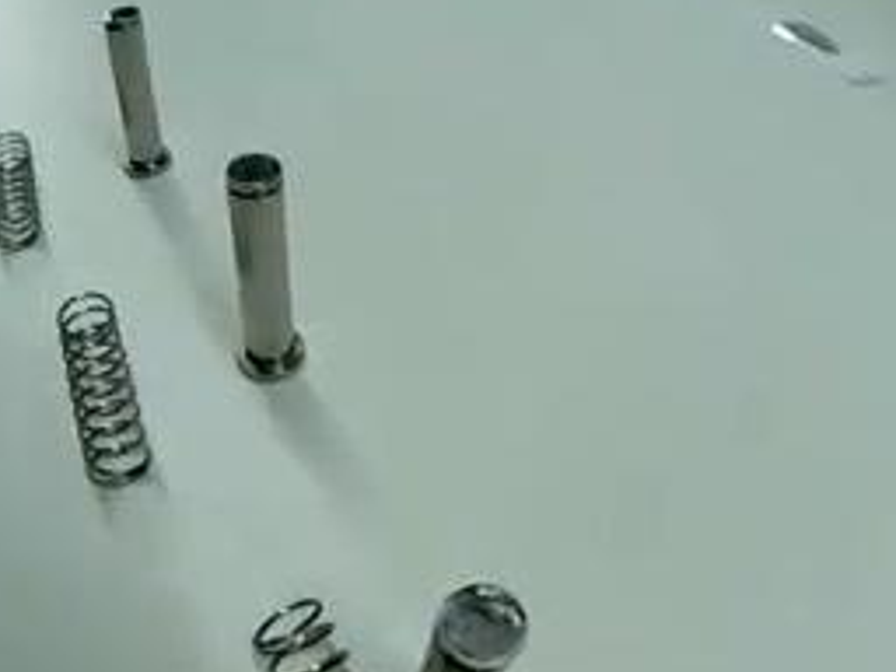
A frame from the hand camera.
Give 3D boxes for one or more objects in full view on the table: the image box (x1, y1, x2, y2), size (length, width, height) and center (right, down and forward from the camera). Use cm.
1. metal pin: [228, 154, 304, 382], [1.2, 1.0, 5.8], [-4.0, -1.1, 15.7] cm

